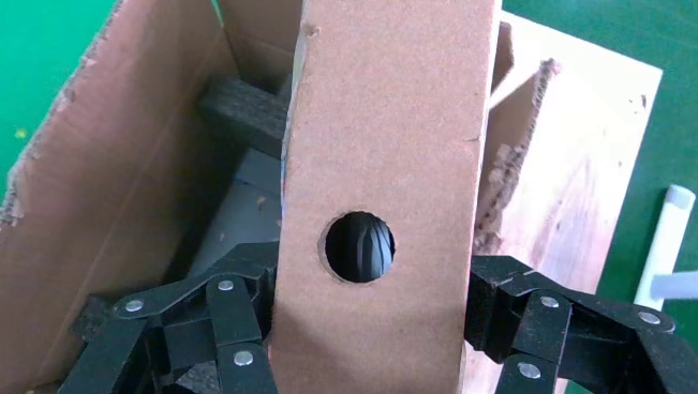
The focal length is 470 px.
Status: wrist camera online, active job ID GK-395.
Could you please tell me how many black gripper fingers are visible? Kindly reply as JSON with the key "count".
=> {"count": 2}
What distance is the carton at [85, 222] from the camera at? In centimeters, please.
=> 37.8
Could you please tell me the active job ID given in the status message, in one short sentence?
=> The active job ID is GK-395.
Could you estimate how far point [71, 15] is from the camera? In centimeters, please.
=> 53.9
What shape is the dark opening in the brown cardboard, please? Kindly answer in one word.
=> Circular
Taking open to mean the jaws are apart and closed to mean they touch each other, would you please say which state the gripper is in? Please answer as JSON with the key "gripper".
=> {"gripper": "open"}
